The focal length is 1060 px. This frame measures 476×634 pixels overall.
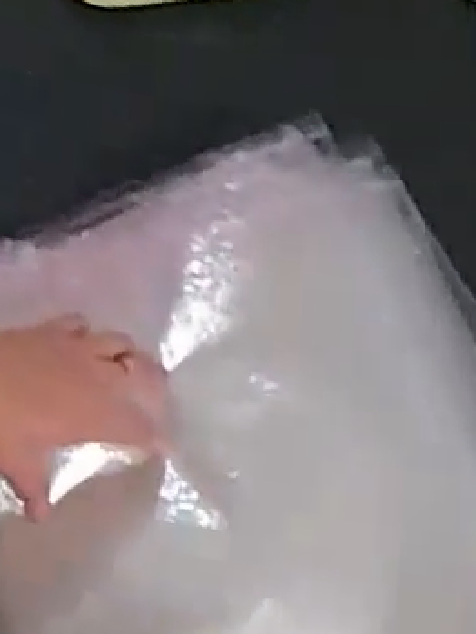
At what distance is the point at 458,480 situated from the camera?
2.151 ft

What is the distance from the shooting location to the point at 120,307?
698 mm

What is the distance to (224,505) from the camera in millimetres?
662

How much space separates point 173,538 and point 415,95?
42.2 centimetres

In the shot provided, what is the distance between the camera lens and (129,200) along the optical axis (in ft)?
2.347

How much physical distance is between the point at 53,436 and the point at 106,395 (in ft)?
0.136

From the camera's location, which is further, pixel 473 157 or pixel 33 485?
pixel 473 157

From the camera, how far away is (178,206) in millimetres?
702

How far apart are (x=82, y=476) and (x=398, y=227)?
271 mm

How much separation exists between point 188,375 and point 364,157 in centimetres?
19.8

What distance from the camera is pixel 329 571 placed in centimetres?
64.4

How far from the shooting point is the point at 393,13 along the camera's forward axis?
2.844ft

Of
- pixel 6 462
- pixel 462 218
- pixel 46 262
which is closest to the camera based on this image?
pixel 6 462

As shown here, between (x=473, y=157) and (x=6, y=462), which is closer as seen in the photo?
(x=6, y=462)

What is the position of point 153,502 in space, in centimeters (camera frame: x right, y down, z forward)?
(-5.3, 11.7, 66.5)

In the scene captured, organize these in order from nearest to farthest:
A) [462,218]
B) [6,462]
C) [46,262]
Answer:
[6,462] → [46,262] → [462,218]

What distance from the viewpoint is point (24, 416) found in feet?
1.985

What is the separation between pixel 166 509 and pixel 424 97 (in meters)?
0.410

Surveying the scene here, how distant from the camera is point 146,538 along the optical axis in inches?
25.86

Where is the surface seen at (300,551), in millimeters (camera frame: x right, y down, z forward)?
(38, 143, 650)

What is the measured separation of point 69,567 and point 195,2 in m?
0.465

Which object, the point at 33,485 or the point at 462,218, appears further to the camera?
the point at 462,218

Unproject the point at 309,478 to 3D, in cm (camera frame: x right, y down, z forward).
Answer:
(4.4, 10.1, 66.5)
